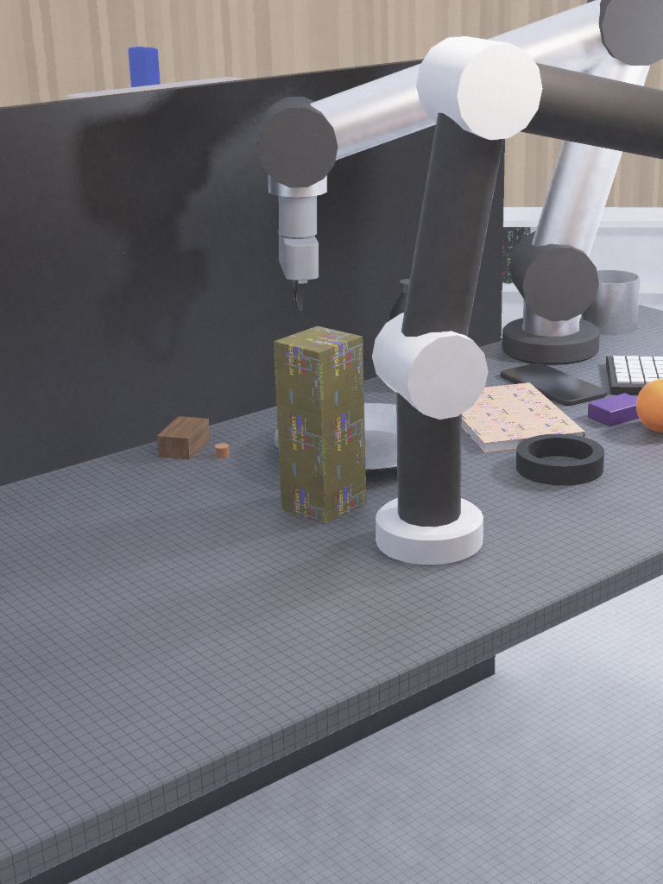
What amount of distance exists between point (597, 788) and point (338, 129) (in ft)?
4.296

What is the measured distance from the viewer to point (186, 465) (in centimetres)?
159.3

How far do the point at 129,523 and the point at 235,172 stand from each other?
0.763 meters

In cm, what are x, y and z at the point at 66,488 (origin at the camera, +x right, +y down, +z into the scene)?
(-31.3, 5.4, 154.0)

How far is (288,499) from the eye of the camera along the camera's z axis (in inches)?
57.21

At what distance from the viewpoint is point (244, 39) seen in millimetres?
4742

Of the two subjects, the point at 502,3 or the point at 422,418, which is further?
the point at 502,3

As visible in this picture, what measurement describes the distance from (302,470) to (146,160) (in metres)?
0.699

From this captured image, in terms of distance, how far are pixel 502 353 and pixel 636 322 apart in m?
0.243

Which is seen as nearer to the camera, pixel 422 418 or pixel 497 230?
pixel 422 418

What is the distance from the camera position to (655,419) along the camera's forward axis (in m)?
1.617

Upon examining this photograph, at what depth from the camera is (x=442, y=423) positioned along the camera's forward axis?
1.292 m

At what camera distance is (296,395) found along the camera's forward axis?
1395 millimetres

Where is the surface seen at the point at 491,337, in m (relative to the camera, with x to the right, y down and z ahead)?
(0.303, -0.198, 2.469)

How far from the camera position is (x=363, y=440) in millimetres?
1442

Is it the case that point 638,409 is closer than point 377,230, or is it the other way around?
point 638,409

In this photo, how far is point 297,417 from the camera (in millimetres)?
1404
